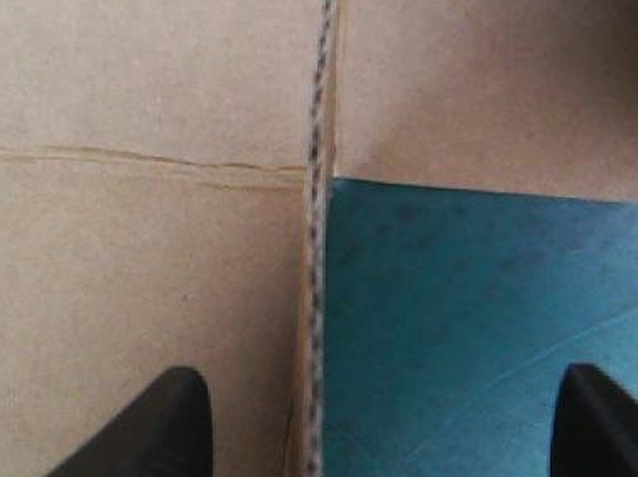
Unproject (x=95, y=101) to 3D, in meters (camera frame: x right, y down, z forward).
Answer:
(-0.049, -0.030, 0.184)

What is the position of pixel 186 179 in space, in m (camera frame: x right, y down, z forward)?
(-0.029, -0.013, 0.183)

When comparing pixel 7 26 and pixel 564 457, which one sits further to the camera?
pixel 7 26

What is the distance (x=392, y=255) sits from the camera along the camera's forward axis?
0.180 m

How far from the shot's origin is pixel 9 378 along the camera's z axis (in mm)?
194

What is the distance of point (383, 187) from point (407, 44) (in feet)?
0.101

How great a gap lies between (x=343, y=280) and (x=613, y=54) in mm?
73

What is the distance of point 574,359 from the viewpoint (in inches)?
6.94

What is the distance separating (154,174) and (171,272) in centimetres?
2.2

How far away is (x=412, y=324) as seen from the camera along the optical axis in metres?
0.181

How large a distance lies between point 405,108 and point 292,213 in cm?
3.3

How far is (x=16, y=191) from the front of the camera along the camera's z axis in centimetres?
18.9

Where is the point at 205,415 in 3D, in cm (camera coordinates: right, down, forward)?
(-1.6, 2.5, 11.9)

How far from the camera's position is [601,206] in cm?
17.2

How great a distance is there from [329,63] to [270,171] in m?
0.026

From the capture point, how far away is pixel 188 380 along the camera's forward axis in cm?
11.4

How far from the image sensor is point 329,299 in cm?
18.3

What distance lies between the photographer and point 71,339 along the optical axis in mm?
191

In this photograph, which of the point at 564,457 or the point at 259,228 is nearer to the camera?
the point at 564,457

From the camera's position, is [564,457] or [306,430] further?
[306,430]

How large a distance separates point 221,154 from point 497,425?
84 millimetres
